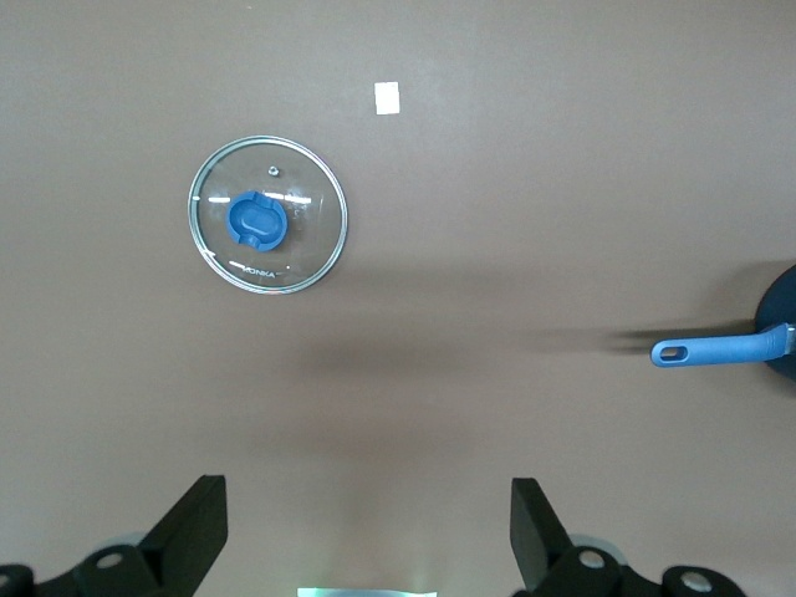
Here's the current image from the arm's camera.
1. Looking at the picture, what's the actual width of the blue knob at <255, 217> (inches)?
about 2.4 in
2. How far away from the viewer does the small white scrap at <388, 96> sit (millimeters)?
about 499 mm
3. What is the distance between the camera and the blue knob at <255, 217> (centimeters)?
about 48.2 cm
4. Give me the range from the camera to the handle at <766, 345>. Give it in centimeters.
about 48.6 cm
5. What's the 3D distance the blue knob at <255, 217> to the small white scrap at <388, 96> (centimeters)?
about 18.5 cm
